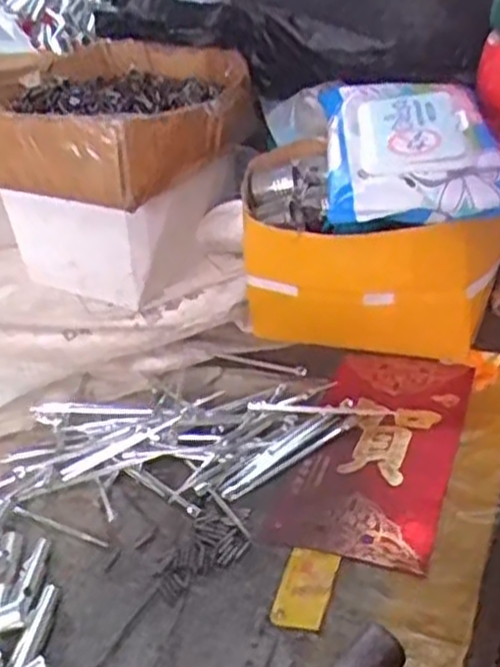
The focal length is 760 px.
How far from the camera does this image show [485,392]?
46.7 cm

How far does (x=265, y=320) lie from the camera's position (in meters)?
0.534

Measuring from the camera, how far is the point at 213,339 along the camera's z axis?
1.828ft

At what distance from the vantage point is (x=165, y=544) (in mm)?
397

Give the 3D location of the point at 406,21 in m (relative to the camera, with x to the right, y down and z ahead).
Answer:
(0.117, -0.232, 0.579)

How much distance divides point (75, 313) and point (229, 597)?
29.7 centimetres

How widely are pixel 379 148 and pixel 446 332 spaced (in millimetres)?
123

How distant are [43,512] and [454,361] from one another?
0.274 m

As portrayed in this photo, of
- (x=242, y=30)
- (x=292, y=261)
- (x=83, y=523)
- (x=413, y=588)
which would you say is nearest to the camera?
(x=413, y=588)

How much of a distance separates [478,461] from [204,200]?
0.306 m

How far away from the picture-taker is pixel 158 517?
0.413 metres

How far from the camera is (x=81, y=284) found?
61.3 cm

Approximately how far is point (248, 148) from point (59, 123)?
26.9cm

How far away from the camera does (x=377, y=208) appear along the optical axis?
1.378ft

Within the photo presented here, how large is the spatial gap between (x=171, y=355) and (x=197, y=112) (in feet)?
0.539

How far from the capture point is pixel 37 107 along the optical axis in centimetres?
58.0

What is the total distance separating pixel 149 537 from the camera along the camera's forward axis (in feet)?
1.323

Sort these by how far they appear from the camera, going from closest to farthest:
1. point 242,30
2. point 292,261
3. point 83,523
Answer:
1. point 83,523
2. point 292,261
3. point 242,30

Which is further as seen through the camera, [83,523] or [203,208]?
[203,208]

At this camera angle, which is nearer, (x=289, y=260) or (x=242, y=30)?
(x=289, y=260)

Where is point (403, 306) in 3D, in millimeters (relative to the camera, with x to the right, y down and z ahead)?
(96, -16, 477)

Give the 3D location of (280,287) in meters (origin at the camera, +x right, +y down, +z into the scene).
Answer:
(0.020, -0.030, 0.505)

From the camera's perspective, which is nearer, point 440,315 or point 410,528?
point 410,528
